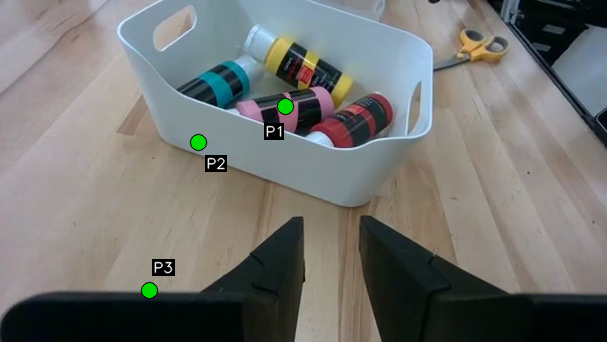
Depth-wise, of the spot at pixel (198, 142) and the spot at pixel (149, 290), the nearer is the spot at pixel (149, 290).
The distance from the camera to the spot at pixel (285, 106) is 22.8 centimetres.
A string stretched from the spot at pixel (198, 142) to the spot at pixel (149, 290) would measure 9.9 centimetres.
